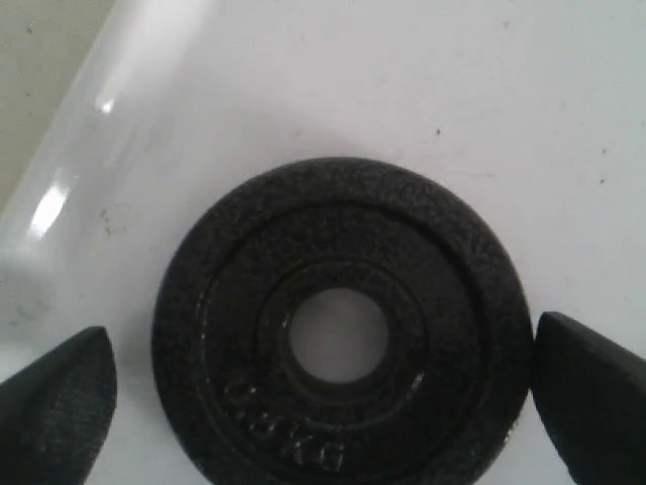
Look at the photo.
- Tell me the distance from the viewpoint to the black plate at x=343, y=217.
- Around 12.3 cm.
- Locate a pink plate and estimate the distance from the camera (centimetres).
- The camera can't see the pink plate from here.
